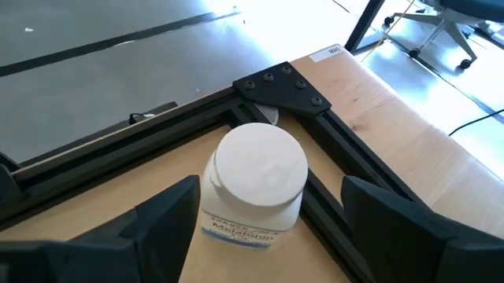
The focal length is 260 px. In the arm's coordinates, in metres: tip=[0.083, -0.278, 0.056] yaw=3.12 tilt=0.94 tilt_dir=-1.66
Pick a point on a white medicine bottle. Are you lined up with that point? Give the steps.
White medicine bottle: at (256, 189)
Going straight down, the gripper lands at: (277, 185)
Offset right in the image ≈ -0.011 m
Offset up in the image ≈ -0.006 m
Image right, in the arm's axes = (cos(yaw), sin(yaw)) = (cos(3.12), sin(3.12)) = (-1.000, 0.022)
Image up, in the arm's axes = (-sin(yaw), cos(yaw)) = (-0.022, -1.000)
Move = offset right × image right + offset up × image up = -0.011 × (-1.000, 0.022) + (-0.006) × (-0.022, -1.000) = (0.011, 0.006) m
Target = tip + move = (0.083, -0.278) + (0.011, 0.006) = (0.094, -0.272) m
Distance to move = √(0.011² + 0.006²) = 0.013 m
Lined up (within 0.02 m)? 0.013 < 0.02, so yes
